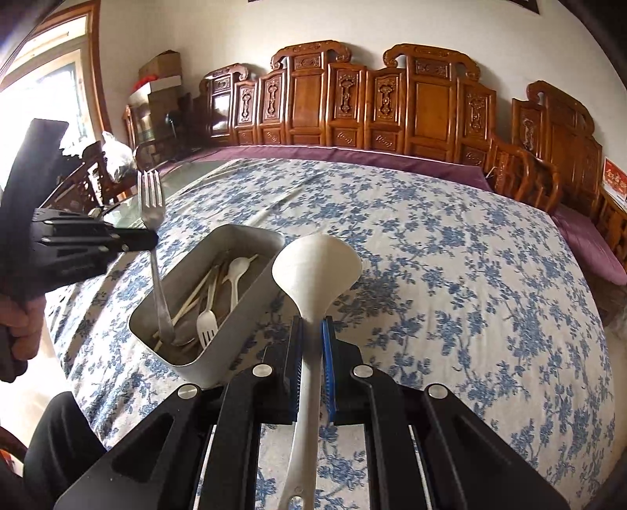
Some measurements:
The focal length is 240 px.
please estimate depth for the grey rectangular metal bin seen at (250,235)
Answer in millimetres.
~339 millimetres

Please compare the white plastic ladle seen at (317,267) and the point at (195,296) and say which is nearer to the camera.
The white plastic ladle seen at (317,267)

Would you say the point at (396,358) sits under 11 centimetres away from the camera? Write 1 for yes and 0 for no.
0

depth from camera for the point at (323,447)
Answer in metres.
~0.166 metres

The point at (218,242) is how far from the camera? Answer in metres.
~0.340 metres

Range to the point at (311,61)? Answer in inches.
~41.0 inches

